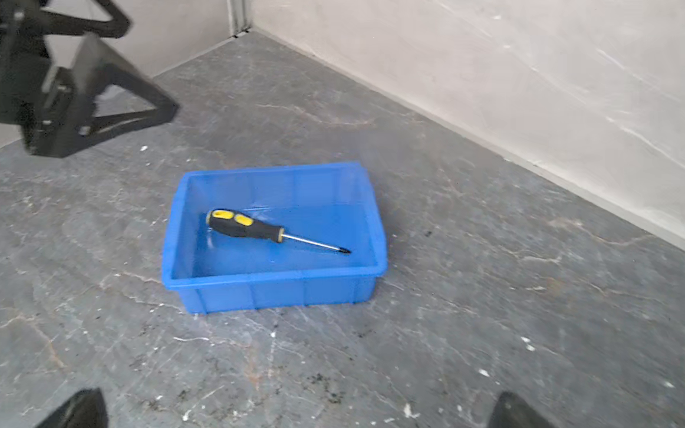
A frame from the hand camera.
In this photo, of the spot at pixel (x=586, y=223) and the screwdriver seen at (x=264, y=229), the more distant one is the spot at pixel (x=586, y=223).
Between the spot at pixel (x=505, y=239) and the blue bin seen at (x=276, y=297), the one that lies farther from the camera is the spot at pixel (x=505, y=239).
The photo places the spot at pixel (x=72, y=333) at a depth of thirty-six centimetres.
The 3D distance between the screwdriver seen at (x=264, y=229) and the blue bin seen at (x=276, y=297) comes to eight centimetres.
